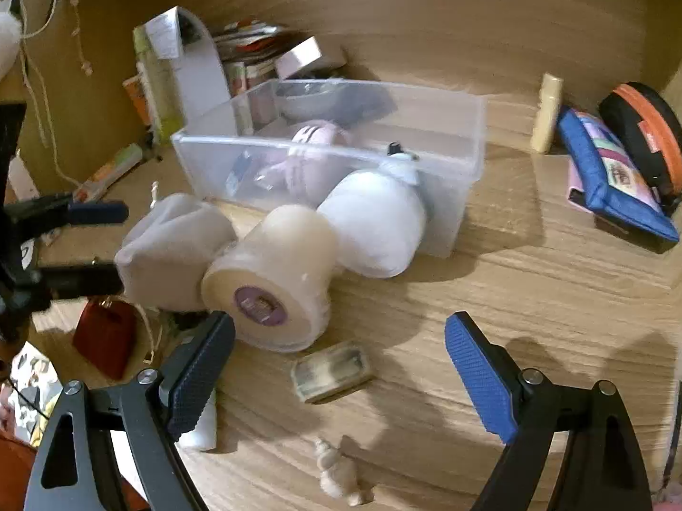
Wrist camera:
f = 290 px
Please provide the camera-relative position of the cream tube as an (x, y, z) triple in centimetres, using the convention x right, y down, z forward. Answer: (24.5, -14.7, 25.5)
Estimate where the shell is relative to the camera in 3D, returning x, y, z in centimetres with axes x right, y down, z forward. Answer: (0.0, 10.4, 9.8)
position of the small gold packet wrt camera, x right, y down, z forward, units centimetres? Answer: (-0.2, 6.9, 14.0)
